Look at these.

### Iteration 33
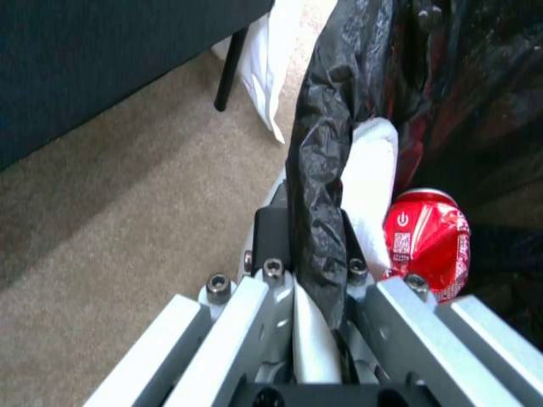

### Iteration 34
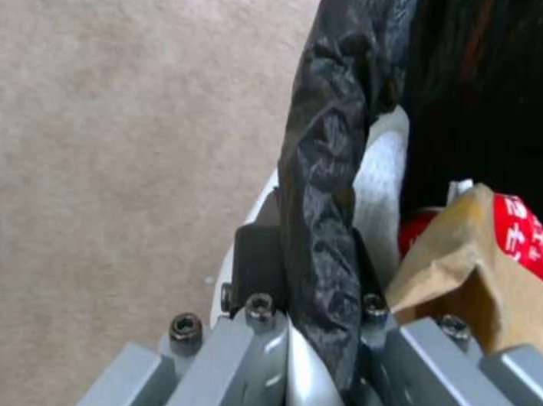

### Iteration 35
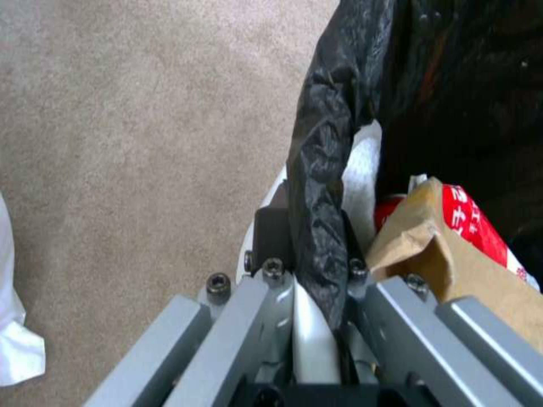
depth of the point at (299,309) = 8.5 cm
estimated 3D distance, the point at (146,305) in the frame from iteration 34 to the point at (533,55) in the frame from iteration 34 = 35.4 cm
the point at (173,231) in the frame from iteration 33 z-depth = 45.8 cm
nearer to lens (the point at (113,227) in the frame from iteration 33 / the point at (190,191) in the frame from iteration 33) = The point at (113,227) in the frame from iteration 33
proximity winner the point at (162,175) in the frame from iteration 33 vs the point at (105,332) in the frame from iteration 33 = The point at (105,332) in the frame from iteration 33
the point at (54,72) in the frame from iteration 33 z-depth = 22.1 cm
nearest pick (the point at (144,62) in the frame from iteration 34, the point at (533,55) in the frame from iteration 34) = The point at (533,55) in the frame from iteration 34
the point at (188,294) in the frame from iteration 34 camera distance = 41.0 cm
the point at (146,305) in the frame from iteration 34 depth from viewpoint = 38.9 cm
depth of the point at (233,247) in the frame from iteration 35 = 43.2 cm
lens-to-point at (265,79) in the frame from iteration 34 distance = 57.0 cm
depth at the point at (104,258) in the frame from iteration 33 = 40.6 cm
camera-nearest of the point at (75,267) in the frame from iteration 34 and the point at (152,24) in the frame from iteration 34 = The point at (75,267) in the frame from iteration 34
